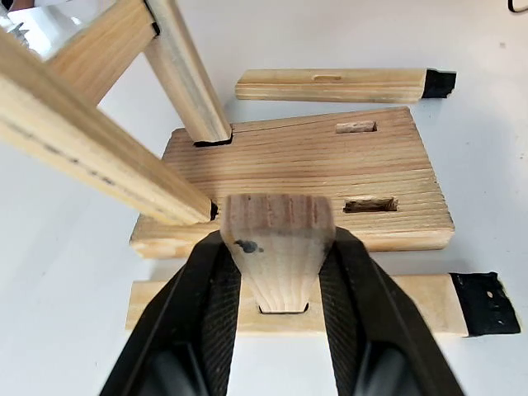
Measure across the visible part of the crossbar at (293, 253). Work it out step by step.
Physical size ≈ 3.0 cm
Edges: (231, 253), (327, 253)
Size in the image = 327 − 231 = 96 px
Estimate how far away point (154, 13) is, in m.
0.152
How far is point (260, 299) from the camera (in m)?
0.116
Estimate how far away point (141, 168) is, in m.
0.128
